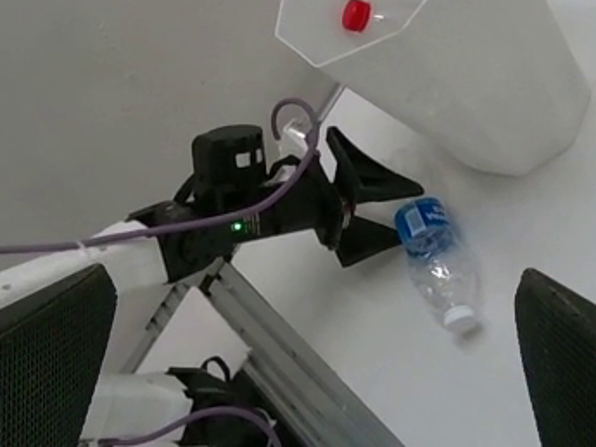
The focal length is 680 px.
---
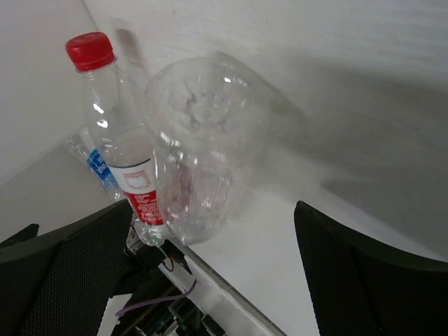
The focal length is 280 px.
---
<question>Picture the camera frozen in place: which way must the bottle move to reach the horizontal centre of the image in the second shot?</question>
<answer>right</answer>
